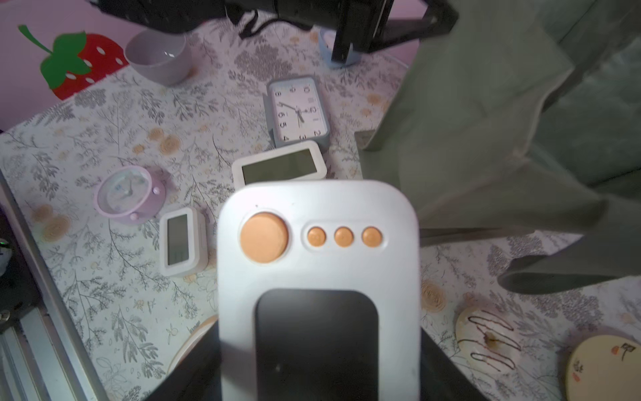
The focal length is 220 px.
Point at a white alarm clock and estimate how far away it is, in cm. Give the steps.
Position in the image: (183, 234)
Edge pixels: (183, 208), (183, 275)
Apparent size = 275 - 208 = 67 px
Physical size: about 9.1 cm
Distance from the camera = focal length * physical size / apparent size = 220 * 9.1 / 67 = 29.9 cm
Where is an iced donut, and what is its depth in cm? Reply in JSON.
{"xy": [486, 336], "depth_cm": 28.0}
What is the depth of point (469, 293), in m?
0.32
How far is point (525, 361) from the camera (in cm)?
28.9
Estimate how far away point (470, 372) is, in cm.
28.5
